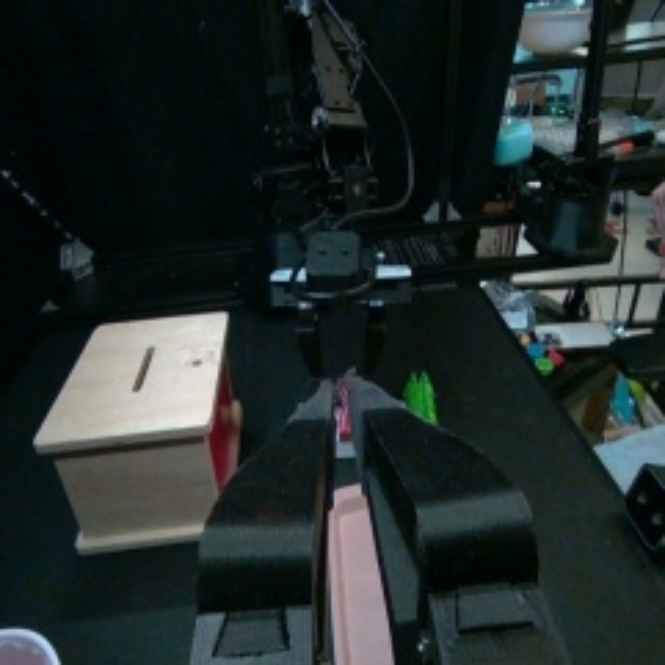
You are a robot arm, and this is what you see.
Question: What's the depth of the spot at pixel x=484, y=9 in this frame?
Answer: The spot at pixel x=484, y=9 sits about 75.0 cm away.

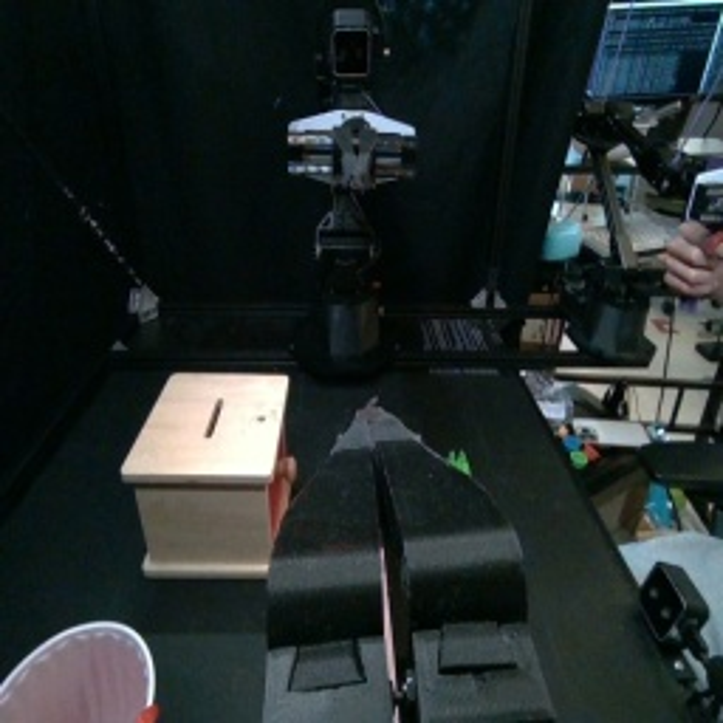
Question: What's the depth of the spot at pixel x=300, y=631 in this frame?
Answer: The spot at pixel x=300, y=631 sits about 7.1 cm away.

